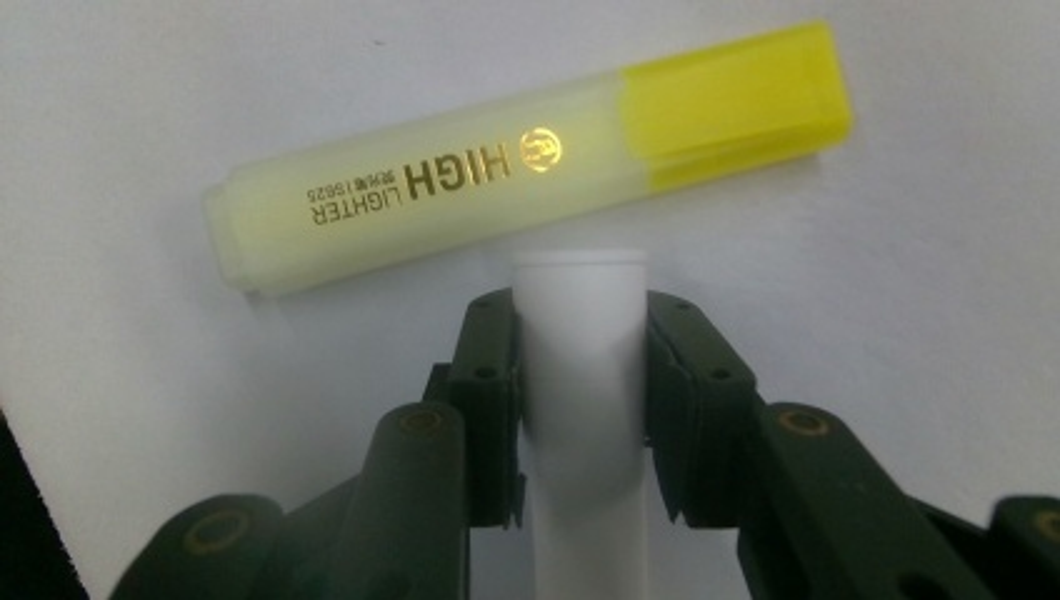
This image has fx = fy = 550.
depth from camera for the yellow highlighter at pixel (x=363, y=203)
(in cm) Its depth is about 9.7 cm.
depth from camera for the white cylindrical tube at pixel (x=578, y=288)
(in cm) Its depth is about 8.5 cm.
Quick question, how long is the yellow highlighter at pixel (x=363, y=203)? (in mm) About 118 mm.
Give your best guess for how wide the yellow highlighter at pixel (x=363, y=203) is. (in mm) 24 mm wide.
